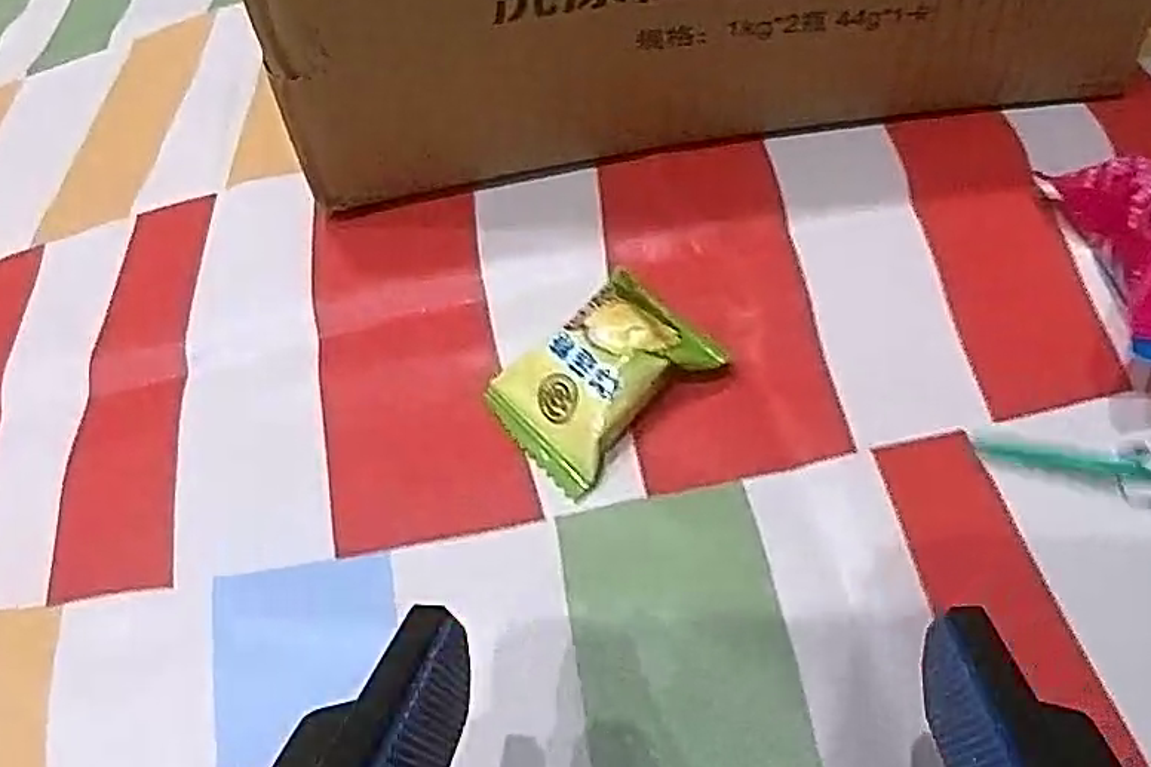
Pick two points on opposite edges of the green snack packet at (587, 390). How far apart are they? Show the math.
Actual size ≈ 4.0 cm
Endpoints: (524, 449), (671, 313)
Apparent size = √((671 - 524)² + (449 - 313)²) = 200 px
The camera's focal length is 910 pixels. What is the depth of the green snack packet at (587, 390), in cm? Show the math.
Depth = focal length × actual size / apparent size = 910 × 4.0 / 200 = 18.2 cm
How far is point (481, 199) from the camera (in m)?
0.220
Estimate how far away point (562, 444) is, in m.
0.176
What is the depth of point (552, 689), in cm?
15.3
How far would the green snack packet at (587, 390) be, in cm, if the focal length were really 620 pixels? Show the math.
Depth = focal length × actual size / apparent size = 620 × 4.0 / 200 = 12.4 cm
